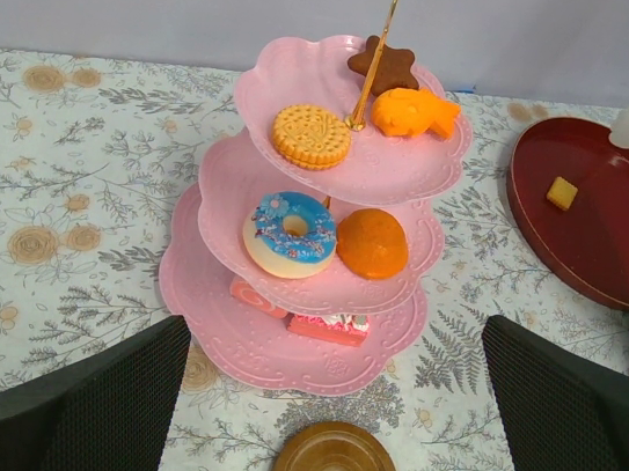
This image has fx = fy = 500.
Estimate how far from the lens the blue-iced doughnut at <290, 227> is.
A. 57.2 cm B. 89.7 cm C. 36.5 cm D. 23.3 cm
C.
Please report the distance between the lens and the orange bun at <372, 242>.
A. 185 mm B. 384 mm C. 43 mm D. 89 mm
B.
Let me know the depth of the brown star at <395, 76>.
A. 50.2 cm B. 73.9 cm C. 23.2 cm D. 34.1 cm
D.
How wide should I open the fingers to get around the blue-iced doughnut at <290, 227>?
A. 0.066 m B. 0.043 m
A.
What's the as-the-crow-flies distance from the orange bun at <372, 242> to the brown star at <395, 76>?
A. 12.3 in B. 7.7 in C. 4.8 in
C.
